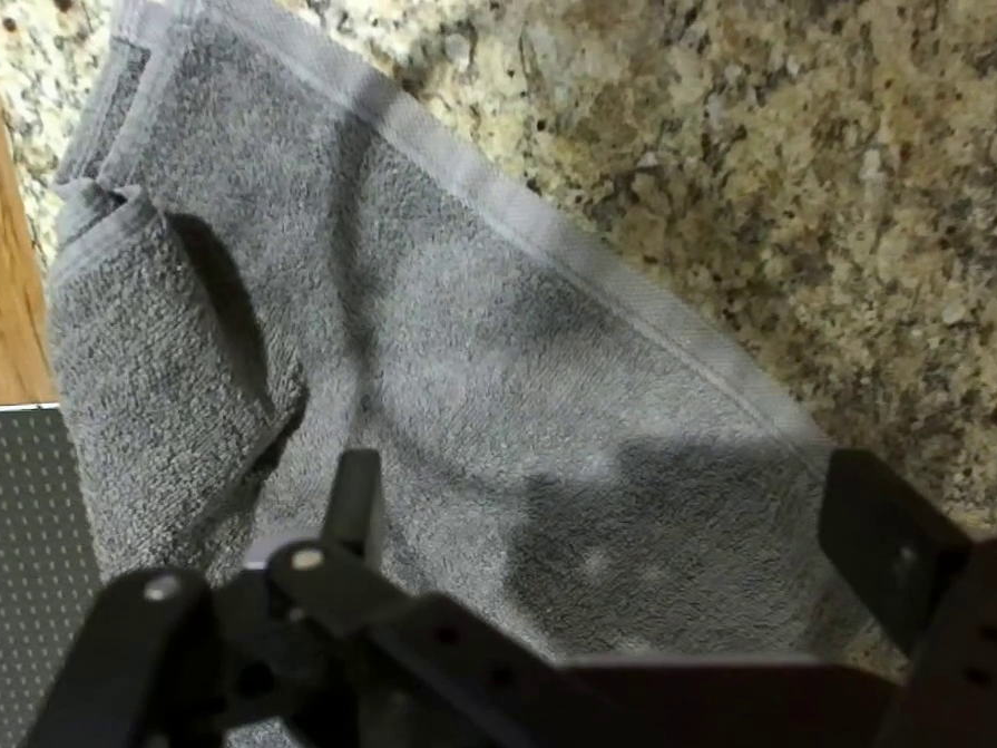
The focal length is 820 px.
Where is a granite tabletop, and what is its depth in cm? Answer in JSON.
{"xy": [863, 178], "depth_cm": 32.5}
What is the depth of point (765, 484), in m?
0.336
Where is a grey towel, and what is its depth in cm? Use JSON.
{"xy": [451, 323], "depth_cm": 33.8}
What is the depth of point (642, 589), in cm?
36.1
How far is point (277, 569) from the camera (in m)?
0.113
